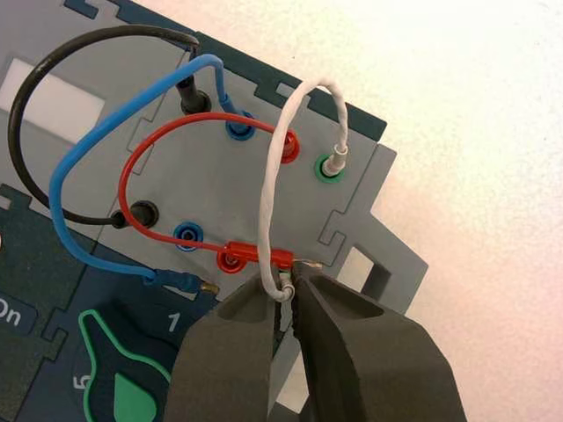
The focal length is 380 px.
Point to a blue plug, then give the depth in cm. (188, 282), 15.5 centimetres
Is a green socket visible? yep
